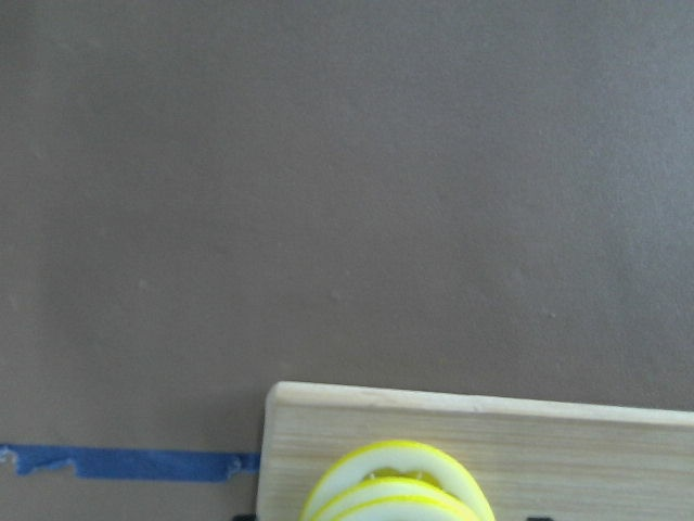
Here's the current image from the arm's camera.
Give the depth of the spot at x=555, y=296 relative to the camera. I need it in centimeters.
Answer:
17.8
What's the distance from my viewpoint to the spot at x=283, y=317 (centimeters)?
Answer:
17.4
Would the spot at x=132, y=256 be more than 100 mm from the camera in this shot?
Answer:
yes
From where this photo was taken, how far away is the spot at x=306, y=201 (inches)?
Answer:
7.0
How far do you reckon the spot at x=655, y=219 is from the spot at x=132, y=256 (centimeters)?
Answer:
18.7
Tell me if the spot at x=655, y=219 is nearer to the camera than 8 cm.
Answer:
no
